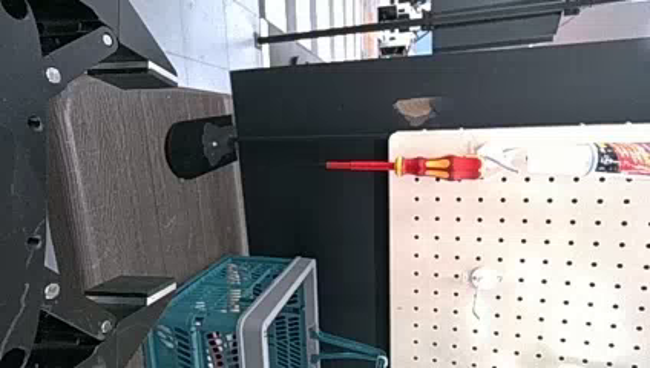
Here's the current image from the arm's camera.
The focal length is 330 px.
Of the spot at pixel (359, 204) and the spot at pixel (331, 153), the spot at pixel (331, 153) is lower.
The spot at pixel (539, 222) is 473 millimetres above the tabletop.
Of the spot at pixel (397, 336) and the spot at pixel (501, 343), the spot at pixel (397, 336) is lower.
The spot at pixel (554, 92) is 497 millimetres above the tabletop.
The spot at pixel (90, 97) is 0 millimetres above the tabletop.
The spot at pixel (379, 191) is 251 millimetres above the tabletop.
